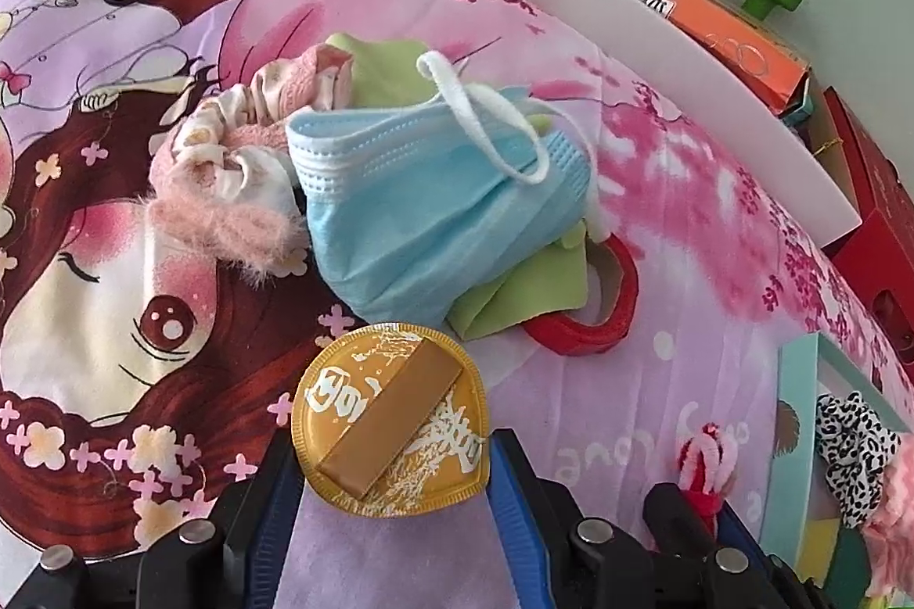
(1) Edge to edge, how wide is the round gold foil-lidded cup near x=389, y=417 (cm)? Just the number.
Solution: 4.8
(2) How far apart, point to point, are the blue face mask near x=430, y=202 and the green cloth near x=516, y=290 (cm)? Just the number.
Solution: 5.2
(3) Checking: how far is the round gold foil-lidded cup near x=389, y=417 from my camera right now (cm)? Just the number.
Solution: 11.3
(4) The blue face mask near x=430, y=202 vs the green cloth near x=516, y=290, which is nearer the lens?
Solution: blue face mask
